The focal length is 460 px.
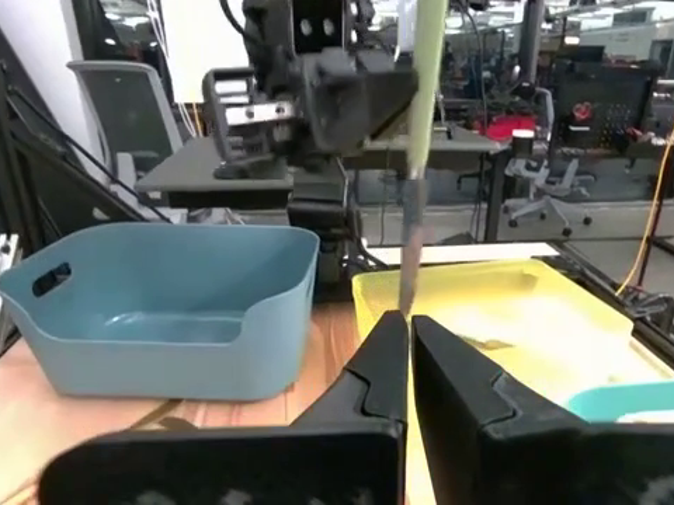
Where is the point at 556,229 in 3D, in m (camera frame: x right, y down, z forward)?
(1.637, -0.174, 3.257)

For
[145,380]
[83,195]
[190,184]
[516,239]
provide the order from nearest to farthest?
[145,380] → [83,195] → [190,184] → [516,239]

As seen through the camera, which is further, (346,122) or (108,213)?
(108,213)

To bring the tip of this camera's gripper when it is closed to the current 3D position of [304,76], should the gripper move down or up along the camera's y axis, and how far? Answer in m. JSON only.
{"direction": "up", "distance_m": 0.129}

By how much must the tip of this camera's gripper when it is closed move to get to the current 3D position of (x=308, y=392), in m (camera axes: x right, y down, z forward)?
(-0.047, 0.120, 0.347)

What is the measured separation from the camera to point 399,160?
0.958 metres

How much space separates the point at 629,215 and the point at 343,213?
3.673 m

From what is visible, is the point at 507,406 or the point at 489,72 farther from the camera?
the point at 489,72

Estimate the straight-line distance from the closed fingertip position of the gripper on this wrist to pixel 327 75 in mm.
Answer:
221

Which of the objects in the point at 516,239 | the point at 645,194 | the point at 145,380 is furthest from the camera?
the point at 645,194

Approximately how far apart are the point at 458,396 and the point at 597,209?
396.1 centimetres

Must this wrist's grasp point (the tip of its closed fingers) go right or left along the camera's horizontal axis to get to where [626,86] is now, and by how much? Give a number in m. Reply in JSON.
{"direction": "right", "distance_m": 1.309}

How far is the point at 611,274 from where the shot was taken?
2.612 m

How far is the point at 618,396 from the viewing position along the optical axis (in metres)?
0.266

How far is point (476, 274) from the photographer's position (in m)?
0.589

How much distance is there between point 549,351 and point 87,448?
0.547 m

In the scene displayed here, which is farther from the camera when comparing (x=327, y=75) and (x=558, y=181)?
(x=558, y=181)

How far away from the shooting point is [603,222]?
11.126 feet

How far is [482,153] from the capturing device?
3.209 feet

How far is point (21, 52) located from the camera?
9.145ft

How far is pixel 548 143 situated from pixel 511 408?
7.616ft

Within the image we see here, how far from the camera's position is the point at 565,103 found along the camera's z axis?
1.975m

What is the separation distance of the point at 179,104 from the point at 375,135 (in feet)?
8.897

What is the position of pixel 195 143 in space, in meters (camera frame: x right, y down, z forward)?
(-0.408, -0.319, 1.366)

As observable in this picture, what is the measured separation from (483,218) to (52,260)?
302.2 cm

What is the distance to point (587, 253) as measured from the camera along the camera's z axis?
9.580 ft

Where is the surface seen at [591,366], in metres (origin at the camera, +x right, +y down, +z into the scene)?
(0.276, 0.124, 0.469)
